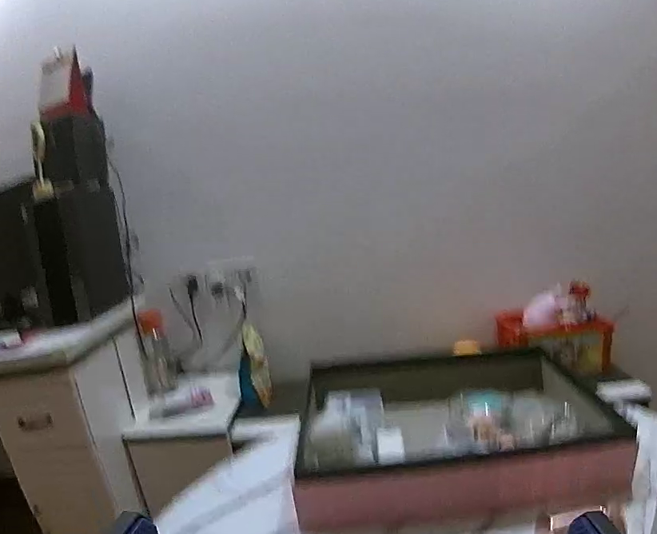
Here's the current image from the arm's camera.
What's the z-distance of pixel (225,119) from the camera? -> Pixel (225,119) sits 1444 mm from the camera.
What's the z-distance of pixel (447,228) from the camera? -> Pixel (447,228) sits 1473 mm from the camera.
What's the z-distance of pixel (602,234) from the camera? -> Pixel (602,234) sits 1461 mm from the camera.
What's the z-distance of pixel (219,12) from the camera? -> Pixel (219,12) sits 1401 mm from the camera.
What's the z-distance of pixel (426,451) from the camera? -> Pixel (426,451) sits 434 mm from the camera.
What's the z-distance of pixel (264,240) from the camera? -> Pixel (264,240) sits 1489 mm from the camera.
